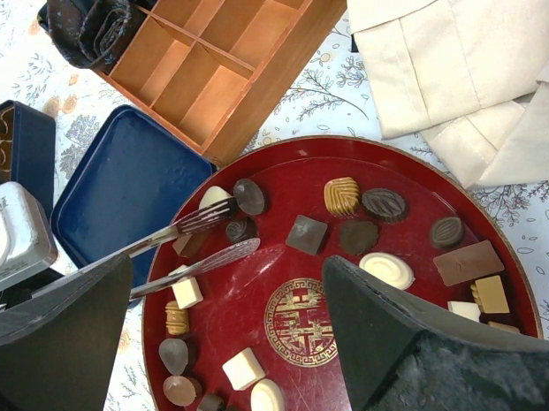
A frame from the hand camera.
Question: Swinging the camera left or right would put the chocolate at (385, 205) farther from the centre of view. Which is it?
Answer: Left.

Question: Panning which way, left or right, would carry the chocolate at (385, 205) out of view before it ever reaches the centre?
Answer: Left.

